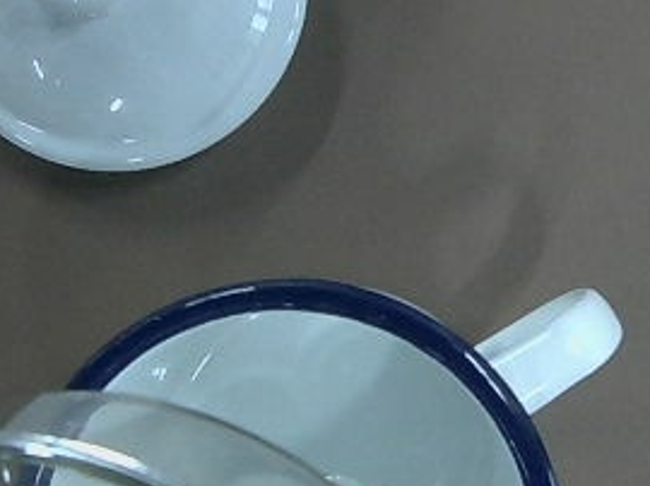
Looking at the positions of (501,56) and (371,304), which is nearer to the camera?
(371,304)

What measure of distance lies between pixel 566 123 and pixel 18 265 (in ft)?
0.531

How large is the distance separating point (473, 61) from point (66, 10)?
11.1 cm

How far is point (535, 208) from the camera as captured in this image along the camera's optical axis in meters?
0.313

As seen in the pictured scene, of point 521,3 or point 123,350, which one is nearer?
point 123,350

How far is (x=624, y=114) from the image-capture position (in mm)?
309

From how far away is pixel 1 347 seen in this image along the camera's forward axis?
330mm

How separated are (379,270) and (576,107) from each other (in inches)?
2.86

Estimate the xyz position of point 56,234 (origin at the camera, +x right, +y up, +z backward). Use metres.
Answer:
(-0.076, 0.003, -0.328)

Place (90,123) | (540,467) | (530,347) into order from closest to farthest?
(540,467), (530,347), (90,123)

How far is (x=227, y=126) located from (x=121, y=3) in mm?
43

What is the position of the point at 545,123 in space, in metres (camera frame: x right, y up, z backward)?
(0.062, 0.034, -0.312)

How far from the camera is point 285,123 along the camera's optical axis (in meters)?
0.321

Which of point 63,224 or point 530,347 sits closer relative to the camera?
point 530,347

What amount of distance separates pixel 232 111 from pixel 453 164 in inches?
2.50

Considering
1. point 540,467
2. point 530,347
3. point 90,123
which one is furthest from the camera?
point 90,123

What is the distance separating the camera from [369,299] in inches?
8.75

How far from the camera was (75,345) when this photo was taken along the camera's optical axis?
0.328 m

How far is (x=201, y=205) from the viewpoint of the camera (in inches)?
12.76

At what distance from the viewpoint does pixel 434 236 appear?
31.6 cm

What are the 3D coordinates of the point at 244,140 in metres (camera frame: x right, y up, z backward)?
(-0.023, 0.029, -0.322)

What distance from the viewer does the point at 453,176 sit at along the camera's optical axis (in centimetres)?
31.5

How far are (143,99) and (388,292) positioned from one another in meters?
0.086
